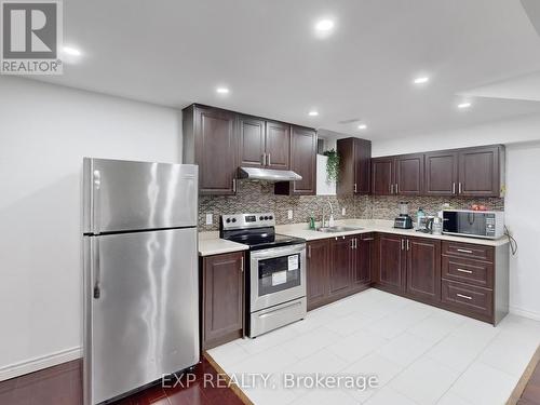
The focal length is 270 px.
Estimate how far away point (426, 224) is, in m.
3.989
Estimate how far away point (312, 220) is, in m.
4.211
